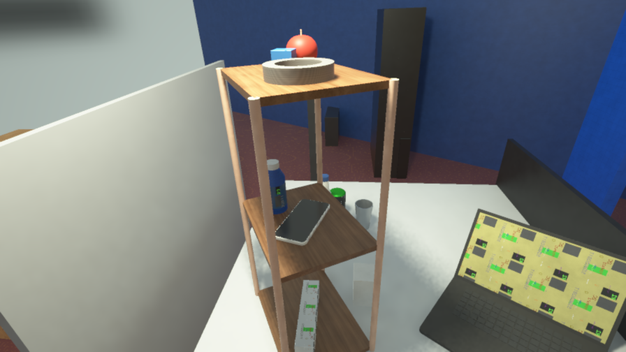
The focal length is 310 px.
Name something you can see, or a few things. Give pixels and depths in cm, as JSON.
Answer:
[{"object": "bottle", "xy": [277, 187], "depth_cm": 68.5}, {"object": "cup", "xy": [362, 213], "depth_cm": 112.9}, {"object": "box", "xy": [307, 317], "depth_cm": 79.1}, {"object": "phone", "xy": [302, 222], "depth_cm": 67.0}]

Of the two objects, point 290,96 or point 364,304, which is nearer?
point 290,96

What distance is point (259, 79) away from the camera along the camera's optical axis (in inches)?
19.74

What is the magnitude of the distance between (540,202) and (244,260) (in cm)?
105.4

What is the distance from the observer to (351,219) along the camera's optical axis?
68.7 cm

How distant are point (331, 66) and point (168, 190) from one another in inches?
27.08

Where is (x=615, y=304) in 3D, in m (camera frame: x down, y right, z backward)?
(0.298, 0.702, -0.724)

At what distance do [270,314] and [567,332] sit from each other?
74.9 cm

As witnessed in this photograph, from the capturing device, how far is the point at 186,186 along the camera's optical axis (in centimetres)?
103.7

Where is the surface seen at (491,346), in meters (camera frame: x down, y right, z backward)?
(0.407, 0.427, -0.745)

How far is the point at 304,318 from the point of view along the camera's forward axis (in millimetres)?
789

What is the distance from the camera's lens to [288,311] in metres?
0.852

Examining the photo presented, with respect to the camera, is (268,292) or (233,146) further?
(268,292)

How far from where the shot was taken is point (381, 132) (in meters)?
2.855

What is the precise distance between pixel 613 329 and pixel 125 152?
1.222 metres

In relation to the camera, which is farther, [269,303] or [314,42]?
[269,303]

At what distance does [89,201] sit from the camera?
650 millimetres

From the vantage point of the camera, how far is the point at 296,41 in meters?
0.571
